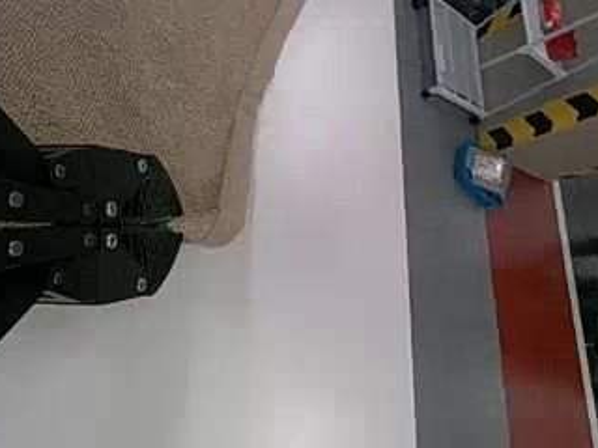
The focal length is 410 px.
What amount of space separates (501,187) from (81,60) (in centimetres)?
195.3

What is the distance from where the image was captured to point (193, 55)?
27.8 cm

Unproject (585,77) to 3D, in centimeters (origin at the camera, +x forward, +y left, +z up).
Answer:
(163.8, -121.0, 62.0)

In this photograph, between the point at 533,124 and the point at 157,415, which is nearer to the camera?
the point at 157,415

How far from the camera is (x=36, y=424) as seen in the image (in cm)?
19.3

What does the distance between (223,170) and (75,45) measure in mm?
109

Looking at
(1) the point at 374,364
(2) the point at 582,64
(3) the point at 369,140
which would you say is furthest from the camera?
(2) the point at 582,64

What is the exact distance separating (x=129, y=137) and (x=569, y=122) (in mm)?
2028

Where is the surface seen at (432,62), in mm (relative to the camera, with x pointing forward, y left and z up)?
(1944, -654, 791)

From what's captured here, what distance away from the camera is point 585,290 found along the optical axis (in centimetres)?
251.0

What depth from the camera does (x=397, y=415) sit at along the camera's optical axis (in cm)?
31.2

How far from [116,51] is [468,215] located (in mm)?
1870

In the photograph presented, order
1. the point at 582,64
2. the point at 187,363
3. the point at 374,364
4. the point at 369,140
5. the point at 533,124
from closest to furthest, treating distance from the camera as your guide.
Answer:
the point at 187,363 < the point at 374,364 < the point at 369,140 < the point at 582,64 < the point at 533,124

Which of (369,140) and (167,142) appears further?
(369,140)

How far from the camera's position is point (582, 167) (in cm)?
221.4

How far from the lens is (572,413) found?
208.3 centimetres

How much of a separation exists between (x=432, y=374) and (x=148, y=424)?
1490 mm

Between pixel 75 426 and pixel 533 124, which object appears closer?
pixel 75 426

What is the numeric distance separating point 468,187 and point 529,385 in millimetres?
999

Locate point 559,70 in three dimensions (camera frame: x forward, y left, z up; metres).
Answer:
(1.629, -1.089, 0.645)

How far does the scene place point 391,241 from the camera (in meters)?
0.350

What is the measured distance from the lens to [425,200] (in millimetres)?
1706

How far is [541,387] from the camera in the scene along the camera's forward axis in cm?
194.4
